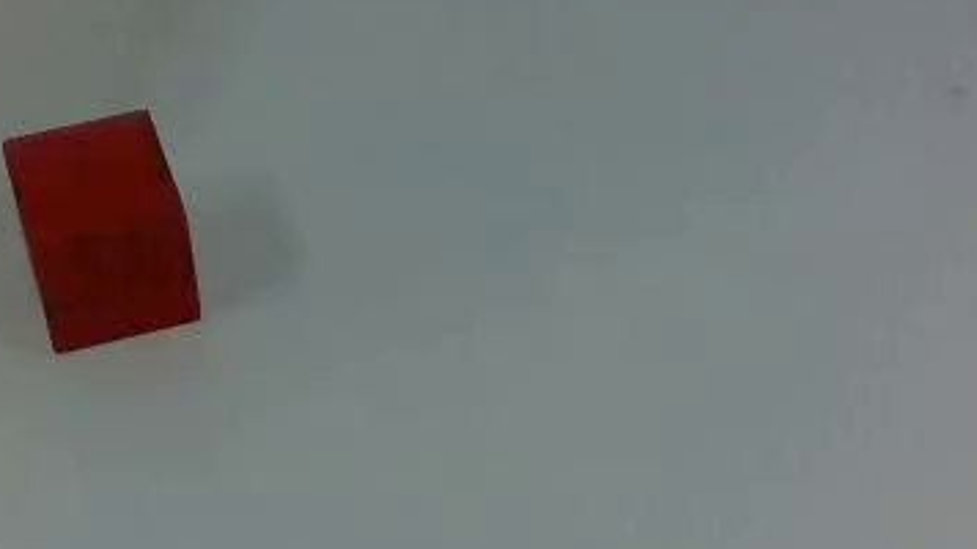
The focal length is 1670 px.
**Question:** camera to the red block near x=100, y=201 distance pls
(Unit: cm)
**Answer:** The depth is 49.6 centimeters.

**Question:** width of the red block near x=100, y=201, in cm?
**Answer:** Probably around 4.7 centimeters.

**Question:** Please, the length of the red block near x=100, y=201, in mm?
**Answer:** 66 millimeters, roughly.

